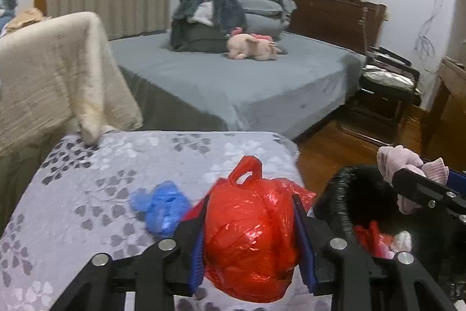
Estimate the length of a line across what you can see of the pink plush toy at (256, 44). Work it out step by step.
Physical size ≈ 28.2 cm
Edges: (226, 43), (275, 45)
Size in the image = √((275 - 226)² + (45 - 43)²) = 49 px
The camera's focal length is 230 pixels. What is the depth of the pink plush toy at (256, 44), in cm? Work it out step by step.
Distance from the camera = focal length × physical size / size in the image = 230 × 28.2 / 49 = 132.4 cm
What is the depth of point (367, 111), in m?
1.896
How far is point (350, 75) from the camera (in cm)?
165.3
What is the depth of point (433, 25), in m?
1.521
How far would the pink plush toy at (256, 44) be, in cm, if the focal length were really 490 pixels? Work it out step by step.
Distance from the camera = focal length × physical size / size in the image = 490 × 28.2 / 49 = 282.0 cm
